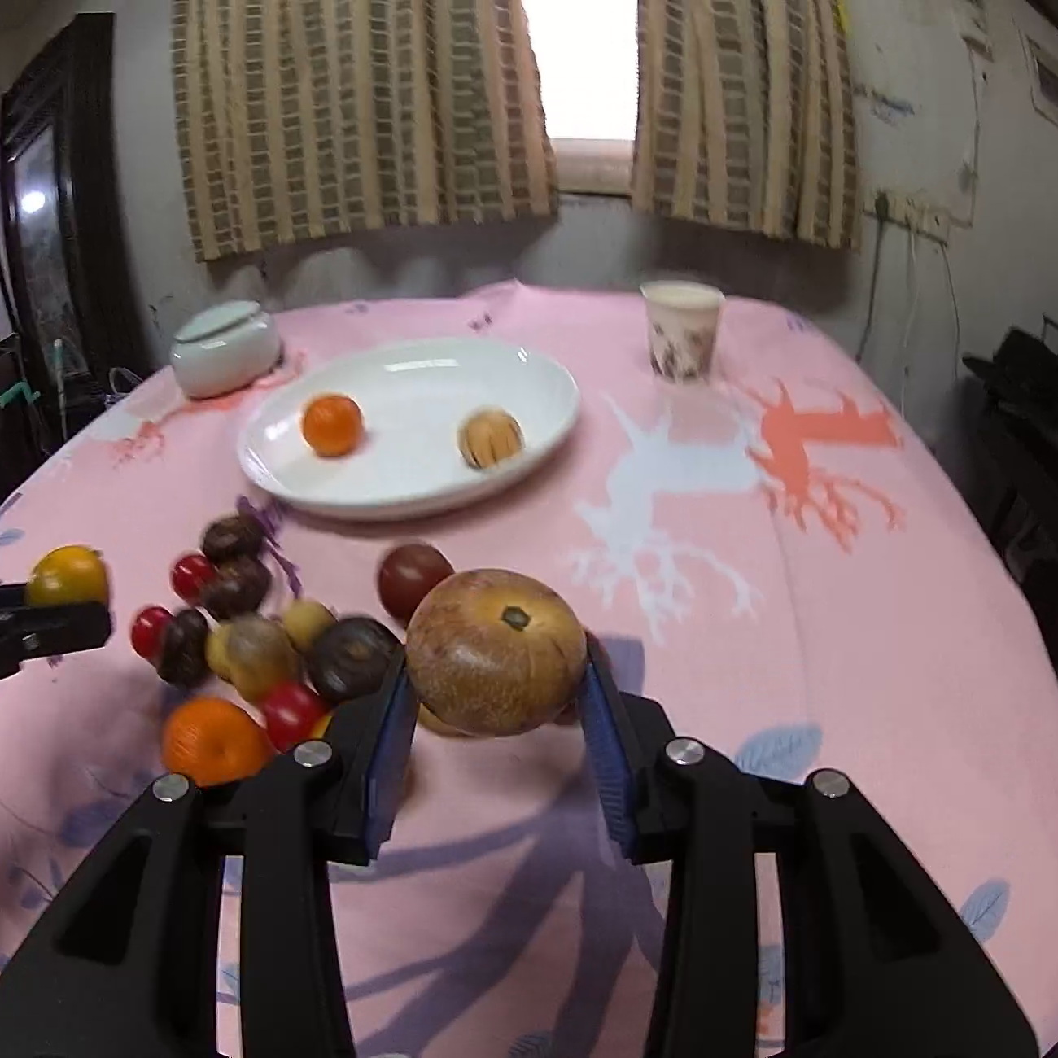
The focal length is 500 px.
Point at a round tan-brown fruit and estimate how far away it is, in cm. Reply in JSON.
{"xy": [496, 652], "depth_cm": 9.7}
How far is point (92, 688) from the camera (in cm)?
20.7
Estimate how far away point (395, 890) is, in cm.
14.4
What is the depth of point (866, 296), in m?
0.798
